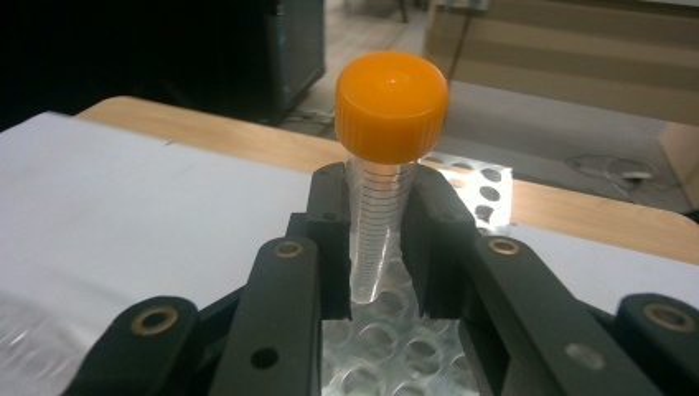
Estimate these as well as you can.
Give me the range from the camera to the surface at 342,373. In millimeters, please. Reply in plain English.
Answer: The surface at 342,373 is at a depth of 171 mm.
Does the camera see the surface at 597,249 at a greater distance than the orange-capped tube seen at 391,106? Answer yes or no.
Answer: yes
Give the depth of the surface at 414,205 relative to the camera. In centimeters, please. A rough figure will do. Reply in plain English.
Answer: The surface at 414,205 has a depth from the camera of 9 cm.
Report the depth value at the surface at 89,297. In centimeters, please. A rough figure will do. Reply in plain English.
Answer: The surface at 89,297 has a depth from the camera of 28 cm.
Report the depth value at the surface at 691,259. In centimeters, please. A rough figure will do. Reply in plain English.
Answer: The distance from the camera to the surface at 691,259 is 35 cm.
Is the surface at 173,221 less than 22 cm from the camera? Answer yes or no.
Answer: no
